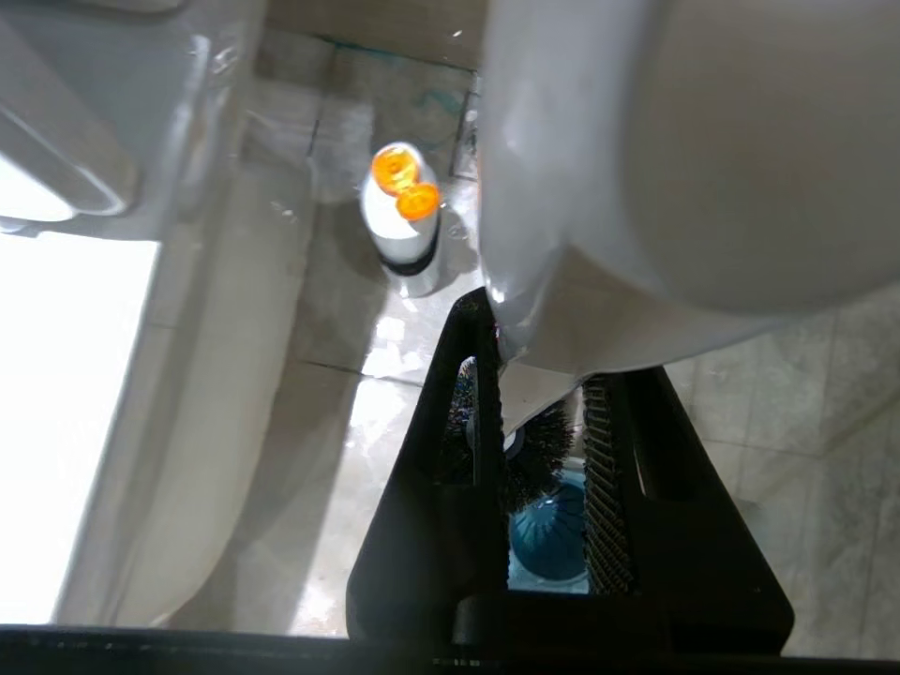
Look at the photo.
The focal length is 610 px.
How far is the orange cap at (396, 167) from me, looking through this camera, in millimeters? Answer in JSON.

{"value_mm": 416}

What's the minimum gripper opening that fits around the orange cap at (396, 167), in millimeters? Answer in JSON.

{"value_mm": 31}

